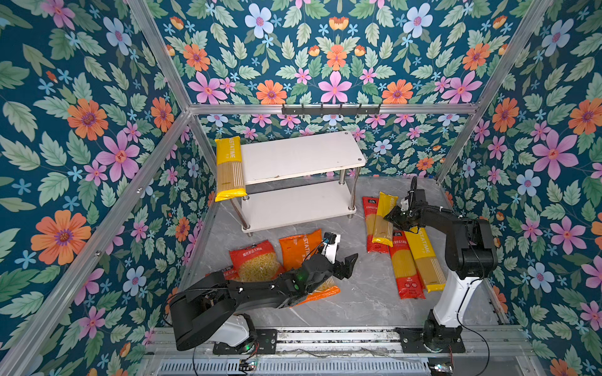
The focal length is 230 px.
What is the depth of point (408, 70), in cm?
84.4
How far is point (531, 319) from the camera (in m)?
0.748
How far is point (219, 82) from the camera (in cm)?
87.8
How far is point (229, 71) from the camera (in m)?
0.849
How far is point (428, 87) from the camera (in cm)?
89.7
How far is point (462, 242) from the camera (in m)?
0.549
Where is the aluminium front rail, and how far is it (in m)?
(363, 340), 0.767 m
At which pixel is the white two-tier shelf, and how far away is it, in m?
(314, 177), 1.267 m
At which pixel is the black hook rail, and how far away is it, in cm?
(303, 111), 93.3 cm
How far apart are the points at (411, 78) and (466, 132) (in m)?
0.377
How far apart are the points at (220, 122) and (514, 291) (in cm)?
132.4
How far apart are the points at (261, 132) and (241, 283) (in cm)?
74.8
